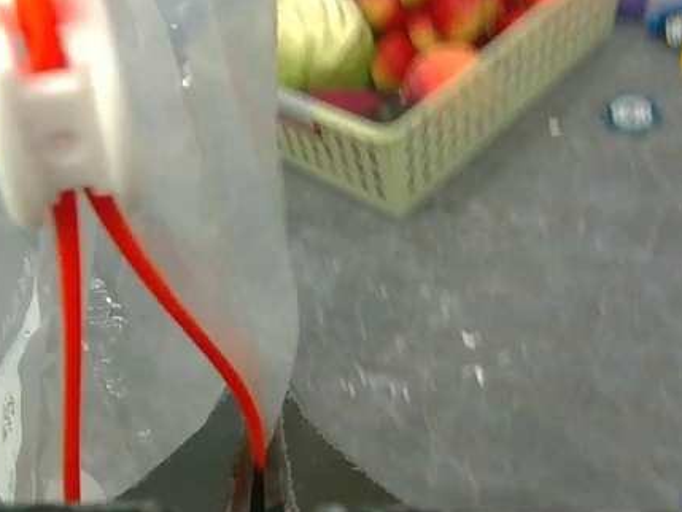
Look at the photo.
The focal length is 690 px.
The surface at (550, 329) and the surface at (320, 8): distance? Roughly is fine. 28 cm
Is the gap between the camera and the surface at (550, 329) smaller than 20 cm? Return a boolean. false
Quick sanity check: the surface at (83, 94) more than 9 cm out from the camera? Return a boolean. false
